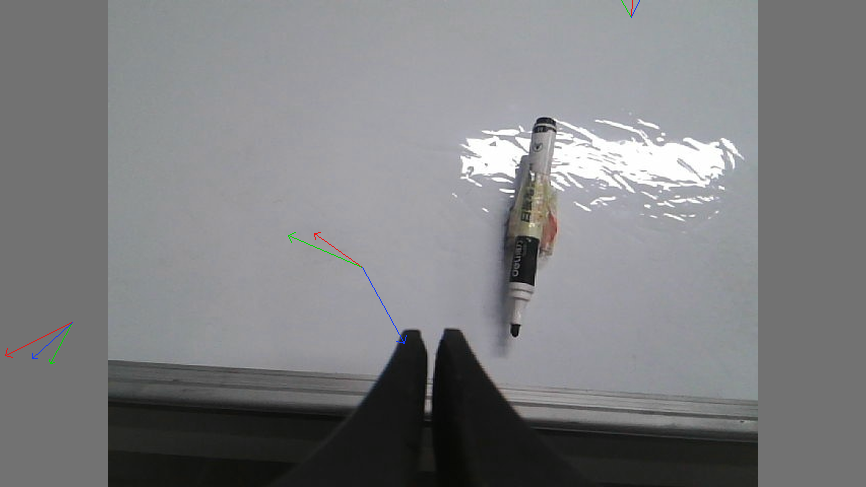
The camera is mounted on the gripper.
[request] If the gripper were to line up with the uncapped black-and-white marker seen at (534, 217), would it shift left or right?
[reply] Right.
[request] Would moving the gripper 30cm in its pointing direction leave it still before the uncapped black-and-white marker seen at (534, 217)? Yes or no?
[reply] No.
